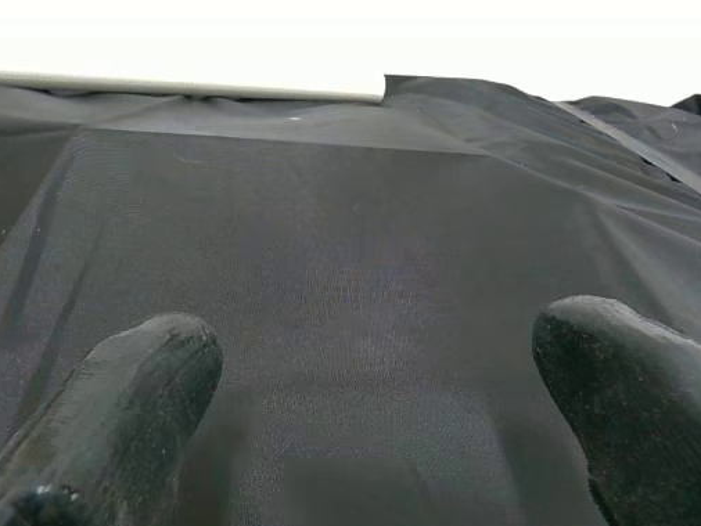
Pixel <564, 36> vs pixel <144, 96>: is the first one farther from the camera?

Yes

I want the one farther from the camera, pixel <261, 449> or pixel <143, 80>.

Pixel <143, 80>

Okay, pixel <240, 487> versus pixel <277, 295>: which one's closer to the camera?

Pixel <240, 487>

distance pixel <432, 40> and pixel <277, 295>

0.40 metres

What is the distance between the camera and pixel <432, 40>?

0.50 metres

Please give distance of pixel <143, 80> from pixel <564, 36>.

0.37 metres

